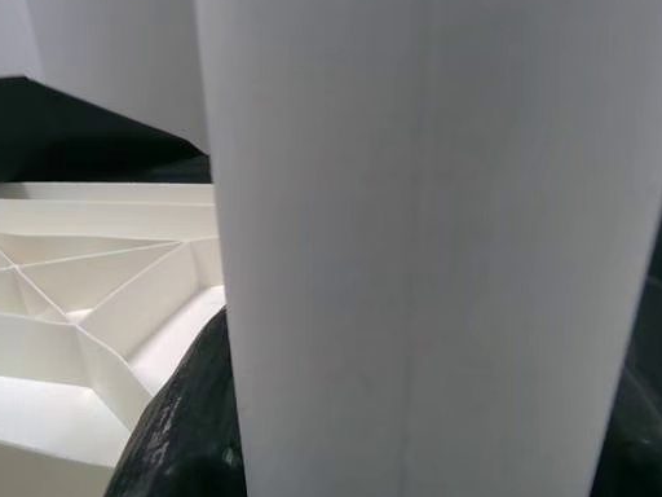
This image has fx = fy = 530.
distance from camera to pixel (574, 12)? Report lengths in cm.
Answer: 4.2 centimetres
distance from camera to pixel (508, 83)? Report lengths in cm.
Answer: 4.4 centimetres
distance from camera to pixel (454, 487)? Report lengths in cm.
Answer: 5.4 centimetres
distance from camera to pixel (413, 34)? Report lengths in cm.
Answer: 4.3 centimetres
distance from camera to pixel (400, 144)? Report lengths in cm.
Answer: 4.7 centimetres
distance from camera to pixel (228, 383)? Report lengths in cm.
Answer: 6.4 centimetres
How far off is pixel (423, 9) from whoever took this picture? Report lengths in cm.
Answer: 4.3 centimetres
